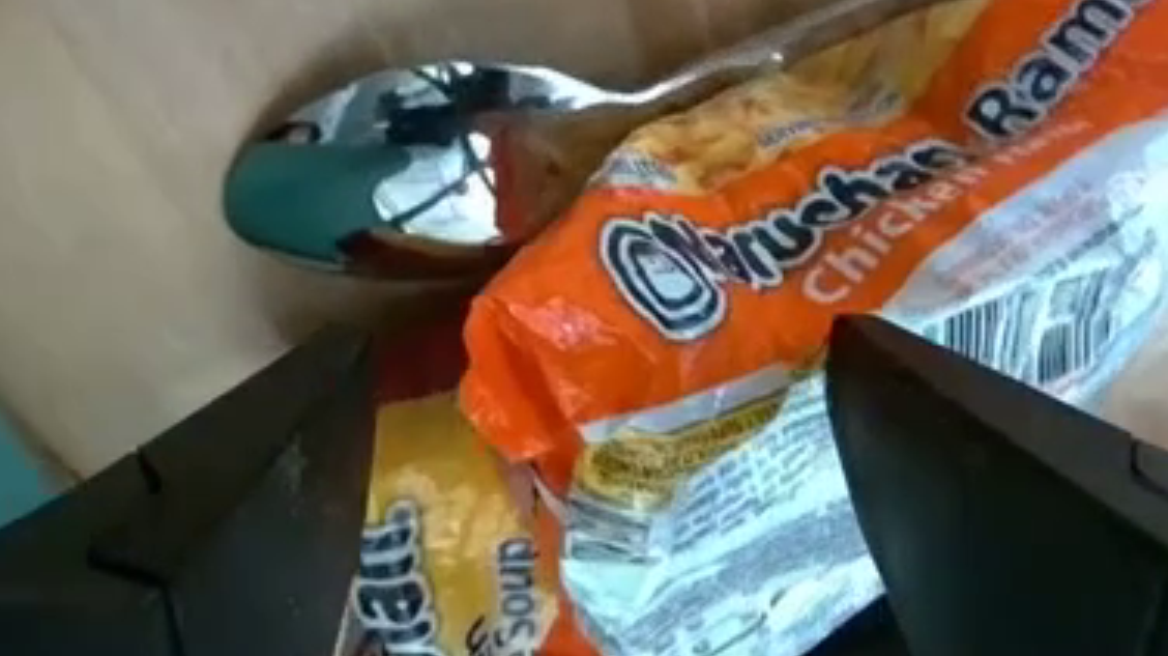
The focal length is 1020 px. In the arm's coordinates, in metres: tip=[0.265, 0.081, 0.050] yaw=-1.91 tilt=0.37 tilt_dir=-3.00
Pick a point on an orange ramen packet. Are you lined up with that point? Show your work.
Orange ramen packet: at (747, 340)
Going straight down, the gripper lands at: (600, 286)
Offset right in the image ≈ 0.017 m
Offset up in the image ≈ -0.005 m
Image right, in the arm's axes = (cos(yaw), sin(yaw)) = (cos(-1.91), sin(-1.91)) = (-0.333, -0.943)
Image up, in the arm's axes = (-sin(yaw), cos(yaw)) = (0.943, -0.333)
Move = offset right × image right + offset up × image up = 0.017 × (-0.333, -0.943) + (-0.005) × (0.943, -0.333) = (-0.010, -0.014) m
New position = tip + move = (0.265, 0.081) + (-0.010, -0.014) = (0.255, 0.067) m
Distance to move = √((-0.010)² + (-0.014)²) = 0.017 m
Lined up (within 0.02 m)? 0.017 < 0.02, so yes
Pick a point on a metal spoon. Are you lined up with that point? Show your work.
Metal spoon: at (374, 191)
Going straight down, the gripper lands at: (600, 286)
Offset right in the image ≈ -0.026 m
Offset up in the image ≈ -0.012 m, after correcting for the viewing angle (in raw pixels, the point is above the landing spot)
Image right, in the arm's axes = (cos(yaw), sin(yaw)) = (cos(-1.91), sin(-1.91)) = (-0.333, -0.943)
Image up, in the arm's axes = (-sin(yaw), cos(yaw)) = (0.943, -0.333)
Move = offset right × image right + offset up × image up = -0.026 × (-0.333, -0.943) + (-0.012) × (0.943, -0.333) = (-0.003, 0.029) m
New position = tip + move = (0.265, 0.081) + (-0.003, 0.029) = (0.262, 0.110) m
Distance to move = √((-0.003)² + 0.029²) = 0.029 m
Lined up (within 0.02 m)? 0.029 ≥ 0.02, so no
